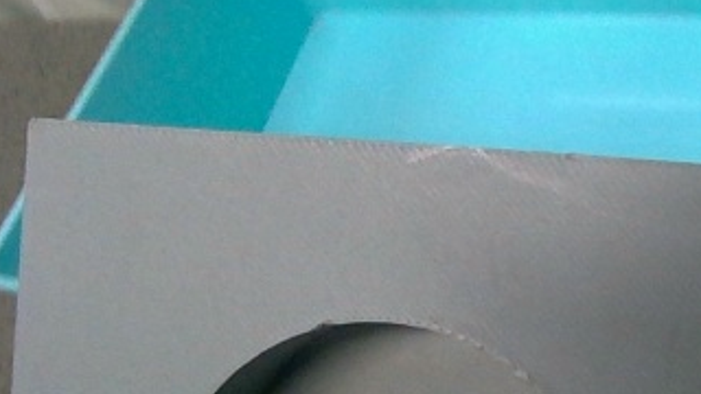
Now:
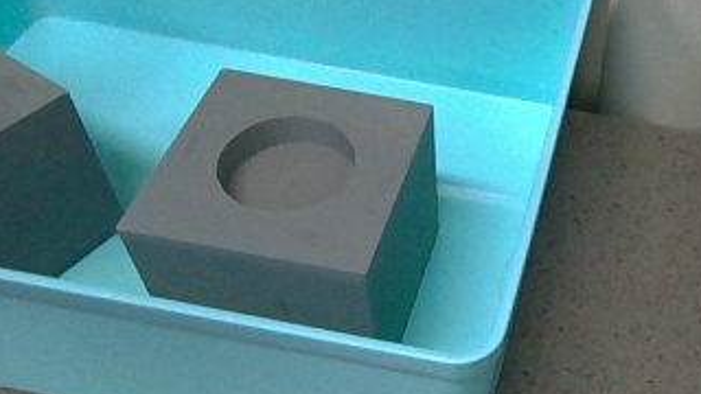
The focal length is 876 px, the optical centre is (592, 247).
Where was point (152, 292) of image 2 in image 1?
hidden
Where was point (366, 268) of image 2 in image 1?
hidden
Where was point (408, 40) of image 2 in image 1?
out of view
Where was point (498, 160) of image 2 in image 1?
out of view
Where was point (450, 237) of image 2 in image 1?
out of view
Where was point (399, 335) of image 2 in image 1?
out of view
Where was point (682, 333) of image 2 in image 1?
out of view
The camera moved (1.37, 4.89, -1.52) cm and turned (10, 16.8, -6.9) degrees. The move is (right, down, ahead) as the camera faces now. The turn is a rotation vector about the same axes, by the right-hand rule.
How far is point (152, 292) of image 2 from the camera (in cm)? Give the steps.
Same point in image 1: hidden, so can't triangulate
Depth ~ 32.5 cm
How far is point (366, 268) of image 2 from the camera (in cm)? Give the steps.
Same point in image 1: hidden, so can't triangulate
Depth ~ 29.9 cm
